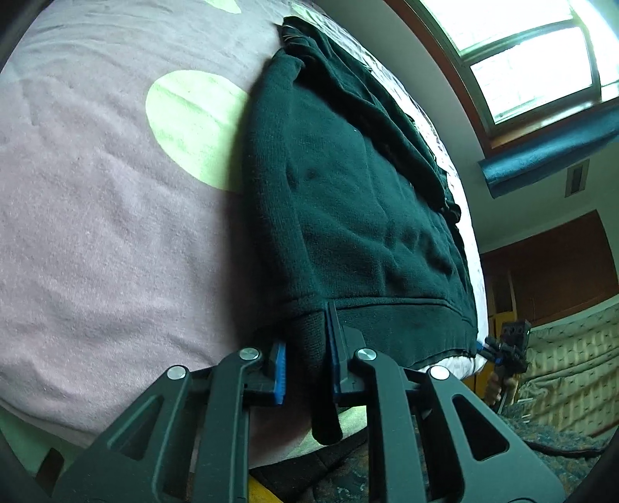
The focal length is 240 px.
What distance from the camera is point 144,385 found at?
0.199 feet

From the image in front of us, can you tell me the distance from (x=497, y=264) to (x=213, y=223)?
2658 mm

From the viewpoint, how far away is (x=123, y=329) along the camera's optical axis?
2.48 inches

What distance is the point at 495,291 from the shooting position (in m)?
1.675

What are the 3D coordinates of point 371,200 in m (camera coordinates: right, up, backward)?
(0.053, 0.043, -0.196)

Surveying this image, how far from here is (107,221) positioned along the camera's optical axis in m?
0.067

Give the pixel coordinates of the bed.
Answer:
[97,232]

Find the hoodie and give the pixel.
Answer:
(348, 217)

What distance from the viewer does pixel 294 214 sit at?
0.108 meters

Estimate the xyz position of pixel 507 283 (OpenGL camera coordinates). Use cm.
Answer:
(180.4, -29.5, -160.7)

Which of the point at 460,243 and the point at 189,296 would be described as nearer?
the point at 189,296

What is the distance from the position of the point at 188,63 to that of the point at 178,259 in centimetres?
14.9

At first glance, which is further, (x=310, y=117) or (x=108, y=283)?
(x=310, y=117)

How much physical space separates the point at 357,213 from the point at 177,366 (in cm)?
14.9

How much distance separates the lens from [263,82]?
5.93 inches

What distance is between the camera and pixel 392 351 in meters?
0.145

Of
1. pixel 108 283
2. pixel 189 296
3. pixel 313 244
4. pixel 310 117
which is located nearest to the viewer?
pixel 108 283

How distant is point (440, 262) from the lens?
0.281 meters

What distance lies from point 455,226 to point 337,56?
16.70 inches
